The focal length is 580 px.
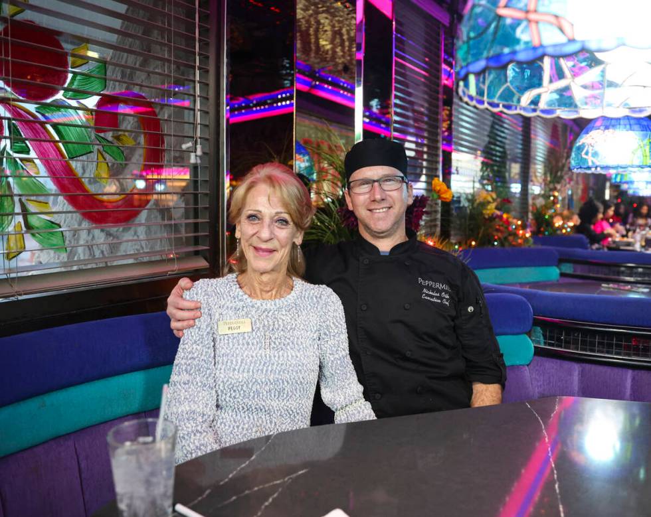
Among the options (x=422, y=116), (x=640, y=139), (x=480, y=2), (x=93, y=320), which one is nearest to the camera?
(x=93, y=320)

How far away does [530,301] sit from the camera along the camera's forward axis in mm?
3332

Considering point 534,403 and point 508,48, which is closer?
point 534,403

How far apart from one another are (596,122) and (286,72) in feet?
9.50

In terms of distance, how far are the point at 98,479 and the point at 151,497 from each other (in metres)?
1.05

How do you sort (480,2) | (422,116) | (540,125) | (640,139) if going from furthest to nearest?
(540,125), (422,116), (640,139), (480,2)

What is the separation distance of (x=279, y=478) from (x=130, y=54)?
1.89 metres

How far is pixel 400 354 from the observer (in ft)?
6.98

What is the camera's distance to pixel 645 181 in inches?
230

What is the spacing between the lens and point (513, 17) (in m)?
3.75

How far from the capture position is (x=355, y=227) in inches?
103

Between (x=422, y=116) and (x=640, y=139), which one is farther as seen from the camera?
(x=422, y=116)

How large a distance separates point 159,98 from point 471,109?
5.74 metres

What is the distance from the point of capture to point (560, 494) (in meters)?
1.00

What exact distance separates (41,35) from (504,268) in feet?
13.6

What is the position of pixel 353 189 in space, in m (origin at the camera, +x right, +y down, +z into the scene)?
(0.11, -0.27, 2.30)

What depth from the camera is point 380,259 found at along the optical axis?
2199 millimetres

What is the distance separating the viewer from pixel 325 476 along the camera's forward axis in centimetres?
105

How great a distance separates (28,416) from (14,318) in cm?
48

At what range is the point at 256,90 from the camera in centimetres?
305

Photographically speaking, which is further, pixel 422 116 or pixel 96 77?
pixel 422 116

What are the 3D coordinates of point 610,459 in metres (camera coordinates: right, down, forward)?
(0.56, 0.39, 1.15)

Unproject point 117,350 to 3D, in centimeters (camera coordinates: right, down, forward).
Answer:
(-65, 29, 182)
